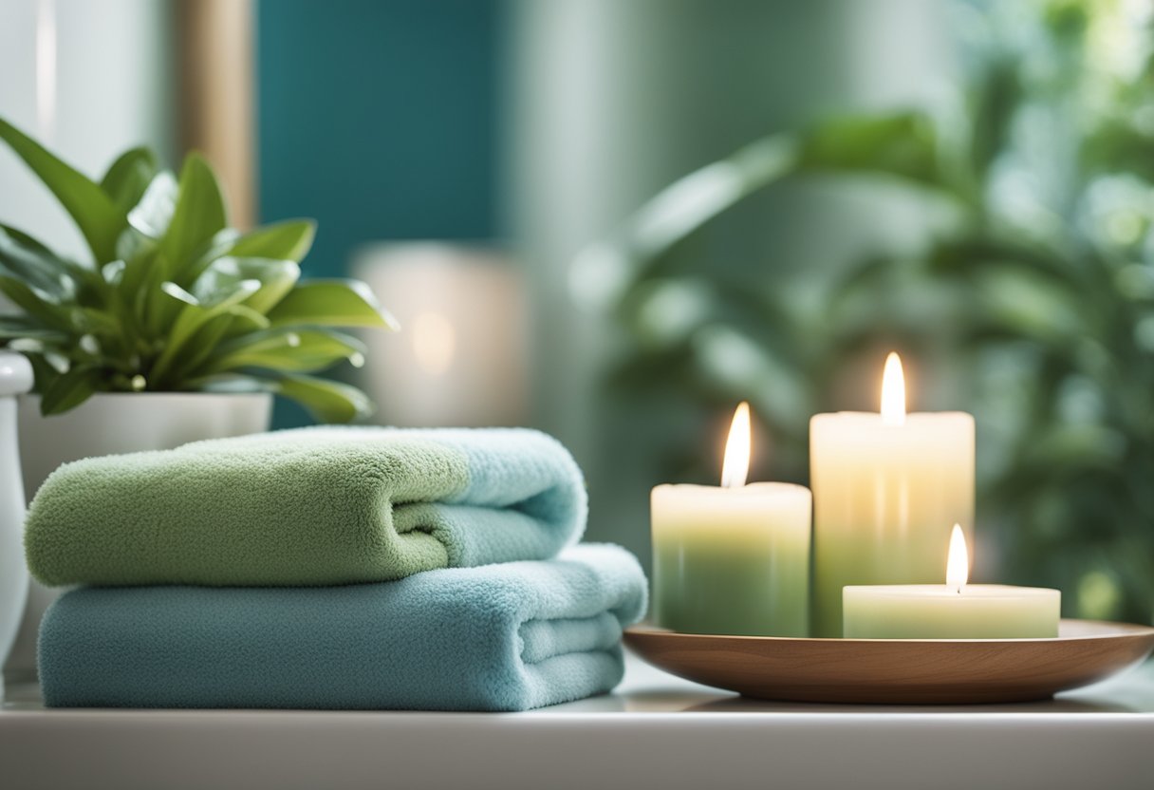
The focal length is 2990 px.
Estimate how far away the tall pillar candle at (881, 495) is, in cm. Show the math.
Endpoints: (895, 353), (818, 636)
Physical size ≈ 13.3 cm
Size in pixels = sqrt((895 - 818)^2 + (636 - 353)^2) = 293 px
Depth = focal length * physical size / size in pixels = 2990 * 13.3 / 293 = 135.7 cm
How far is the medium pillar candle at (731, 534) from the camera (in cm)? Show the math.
Endpoints: (741, 403), (741, 635)
Physical size ≈ 10.4 cm
Size in pixels = 635 - 403 = 232 px
Depth = focal length * physical size / size in pixels = 2990 * 10.4 / 232 = 134.0 cm
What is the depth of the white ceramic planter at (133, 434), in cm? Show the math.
Endpoints: (32, 396), (32, 677)
Physical size ≈ 13.3 cm
Size in pixels = 677 - 396 = 281 px
Depth = focal length * physical size / size in pixels = 2990 * 13.3 / 281 = 141.5 cm
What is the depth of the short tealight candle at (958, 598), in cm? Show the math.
Endpoints: (842, 592), (1060, 592)
Physical size ≈ 9.4 cm
Size in pixels = 1060 - 842 = 218 px
Depth = focal length * physical size / size in pixels = 2990 * 9.4 / 218 = 128.9 cm
